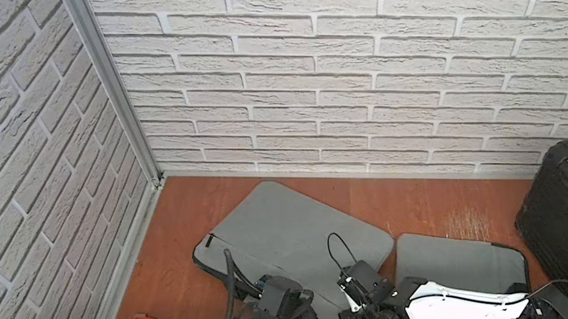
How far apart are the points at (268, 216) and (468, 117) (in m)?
0.569
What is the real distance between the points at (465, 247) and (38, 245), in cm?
88.1
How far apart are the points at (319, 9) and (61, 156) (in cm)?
59.1
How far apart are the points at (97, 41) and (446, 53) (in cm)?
75.8
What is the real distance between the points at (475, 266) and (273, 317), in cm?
51.0
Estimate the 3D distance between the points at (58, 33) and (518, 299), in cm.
94.5
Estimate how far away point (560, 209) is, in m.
0.901
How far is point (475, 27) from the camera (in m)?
0.948
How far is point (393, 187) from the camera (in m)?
1.217
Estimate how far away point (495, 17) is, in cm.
93.3
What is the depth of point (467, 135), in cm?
117.9
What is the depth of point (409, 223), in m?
1.141
